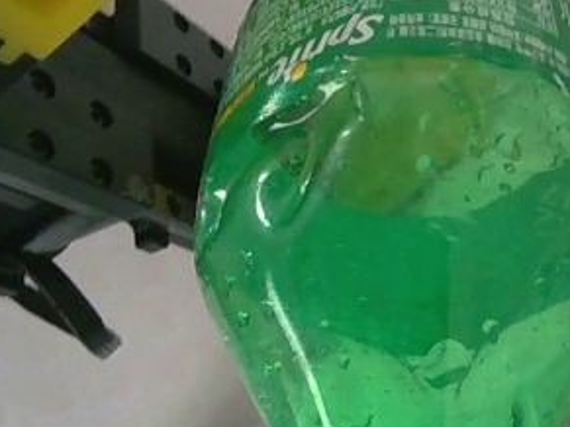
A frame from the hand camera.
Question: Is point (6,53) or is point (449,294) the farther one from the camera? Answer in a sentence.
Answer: Of the pair point (6,53) and point (449,294), the one farther out is point (6,53).

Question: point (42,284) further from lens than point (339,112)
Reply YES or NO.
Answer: YES.

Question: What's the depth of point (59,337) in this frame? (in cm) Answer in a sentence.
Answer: From where the picture was taken, point (59,337) is about 67.8 cm away.

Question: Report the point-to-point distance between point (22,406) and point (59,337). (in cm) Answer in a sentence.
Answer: Going straight from point (22,406) to point (59,337) covers 6.4 cm.

